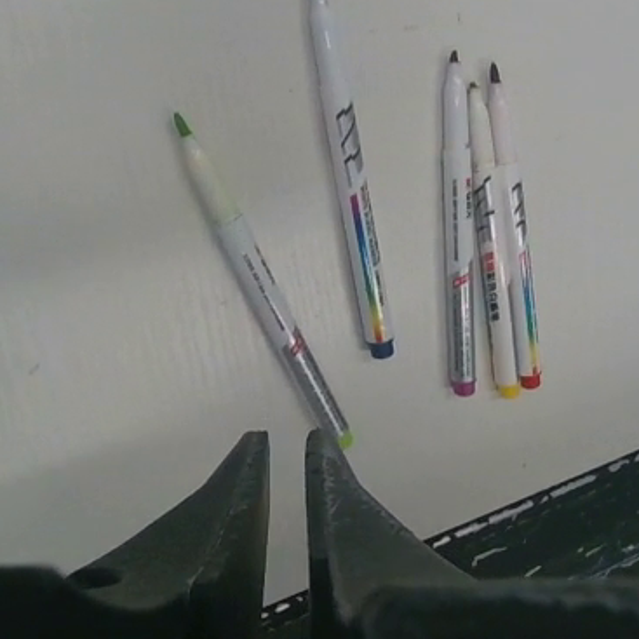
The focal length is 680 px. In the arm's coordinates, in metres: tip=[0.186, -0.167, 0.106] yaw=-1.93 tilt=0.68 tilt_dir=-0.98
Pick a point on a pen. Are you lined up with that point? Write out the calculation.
Pen: pixel (237, 242)
Where the gripper would land if lowered straight down: (183, 331)
Error right in the image ≈ 0.018 m
Error up in the image ≈ 0.029 m
Image right, in the arm's axes = (cos(yaw), sin(yaw)) = (cos(-1.93), sin(-1.93)) = (-0.352, -0.936)
Image up, in the arm's axes = (-sin(yaw), cos(yaw)) = (0.936, -0.352)
Move = error right × image right + error up × image up = 0.018 × (-0.352, -0.936) + 0.029 × (0.936, -0.352) = (0.021, -0.027) m
New position = tip + move = (0.186, -0.167) + (0.021, -0.027) = (0.207, -0.194) m
Distance to move = √(0.021² + (-0.027)²) = 0.034 m
Lined up (within 0.02 m)? 0.034 ≥ 0.02, so no
